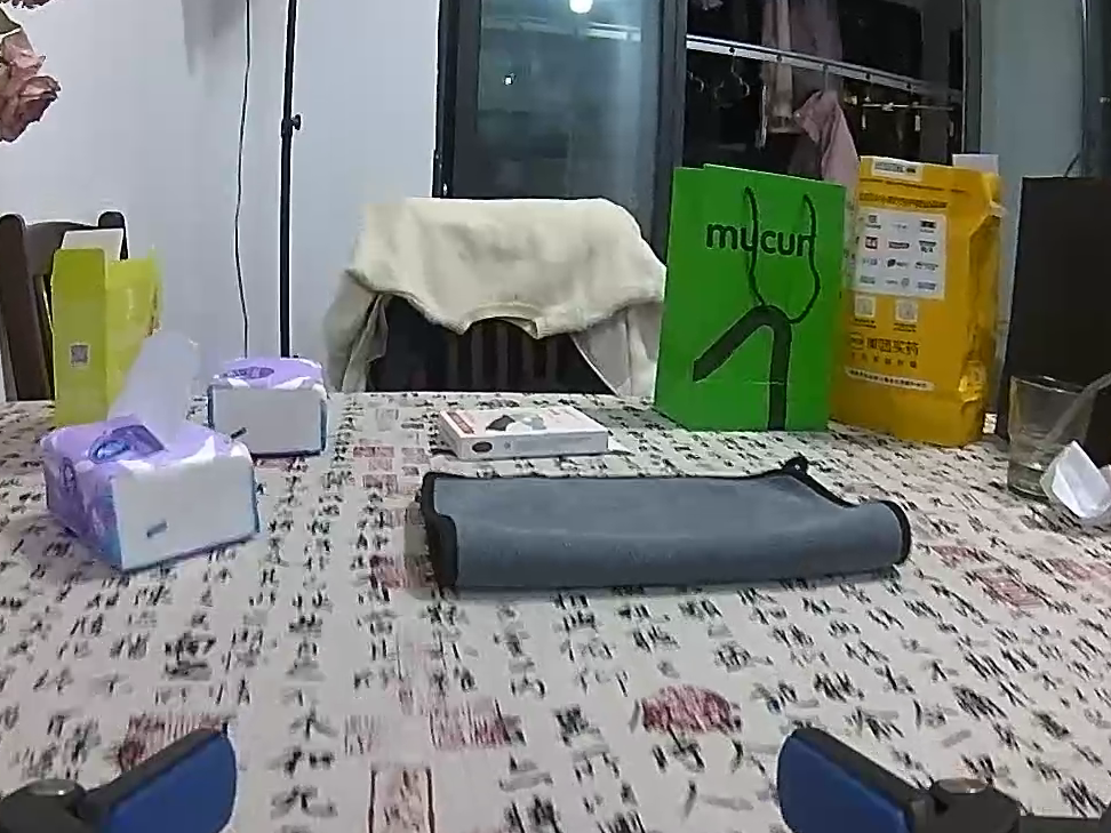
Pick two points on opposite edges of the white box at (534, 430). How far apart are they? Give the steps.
Real size ≈ 13.8 cm
Endpoints: (444, 435), (606, 427)
Size in the image = √((606 - 444)² + (435 - 427)²) = 162 px
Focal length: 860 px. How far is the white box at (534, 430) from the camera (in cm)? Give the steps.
Distance from the camera = focal length × real size / size in the image = 860 × 13.8 / 162 = 73.3 cm
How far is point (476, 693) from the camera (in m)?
0.36
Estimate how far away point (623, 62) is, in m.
2.11
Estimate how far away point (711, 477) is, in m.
0.64
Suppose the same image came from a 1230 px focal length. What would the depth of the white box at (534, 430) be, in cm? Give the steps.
Distance from the camera = focal length × real size / size in the image = 1230 × 13.8 / 162 = 104.8 cm
